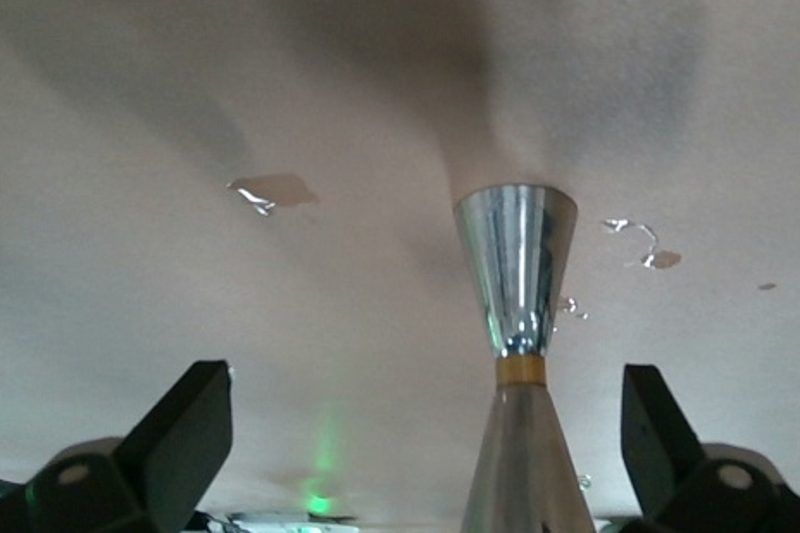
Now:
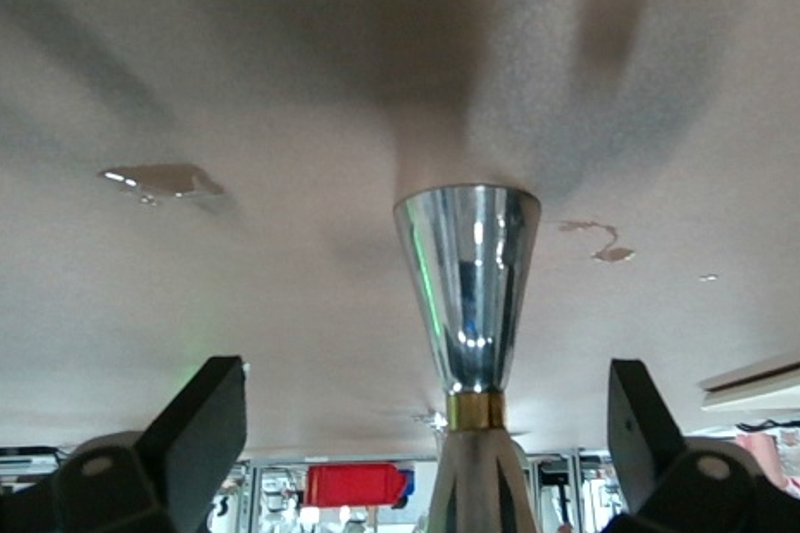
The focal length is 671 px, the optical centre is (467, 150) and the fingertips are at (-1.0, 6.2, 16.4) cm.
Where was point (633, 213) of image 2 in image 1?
[665, 210]
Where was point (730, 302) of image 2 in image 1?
out of view
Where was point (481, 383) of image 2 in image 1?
[524, 346]
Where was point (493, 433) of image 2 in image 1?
[535, 392]
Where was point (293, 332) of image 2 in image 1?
[399, 359]
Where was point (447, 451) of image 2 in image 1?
[497, 407]
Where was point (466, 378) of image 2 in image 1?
[511, 344]
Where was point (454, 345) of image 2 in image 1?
[501, 320]
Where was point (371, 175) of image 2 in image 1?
[428, 178]
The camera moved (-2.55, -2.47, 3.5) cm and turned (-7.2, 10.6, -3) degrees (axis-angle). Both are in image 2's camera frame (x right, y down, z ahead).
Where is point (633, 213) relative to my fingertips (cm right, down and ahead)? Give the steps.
Match in image 1: (665, 210)
Lens distortion: small
Without the rotation = (665, 210) rotated by (7.2, -10.6, 3) degrees = (534, 131)
Parallax in x = 534 - 633 = -99 px
Pixels from centre = 534 - 467 = 67 px
Depth = (focal length * move right - pixels from centre * move ahead) / parallax = (671 * (-2.55) - 67 * 3.5) / (-99) = (-1711.05 - 234.5) / (-99) = -1945.55 / (-99) = 19.7 cm
Right of the camera = (x - centre x) * depth / focal length = (633 - 467) * 19.7 / 671 = 4.9 cm
Down from the camera = (y - centre y) * depth / focal length = (213 - 150) * 19.7 / 671 = 1.8 cm
From the fingertips = (right, down, depth) - fingertips = (4.9, 1.8, 19.7) - (-1.0, 6.2, 16.4) = (5.9, -4.4, 3.3) cm
Would the fingertips close on that exact spot? no
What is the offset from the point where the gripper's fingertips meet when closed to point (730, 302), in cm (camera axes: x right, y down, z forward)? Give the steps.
Match in image 1: out of view, so can't triangulate
Depth by eye ≈ 30.2 cm
Right of the camera = (x - centre x) * depth / focal length = (730 - 467) * 30.2 / 671 = 11.8 cm
Down from the camera = (y - centre y) * depth / focal length = (302 - 150) * 30.2 / 671 = 6.8 cm
From the fingertips = (right, down, depth) - fingertips = (11.8, 6.8, 30.2) - (-1.0, 6.2, 16.4) = (12.8, 0.6, 13.8) cm
Would the fingertips close on that exact spot? no
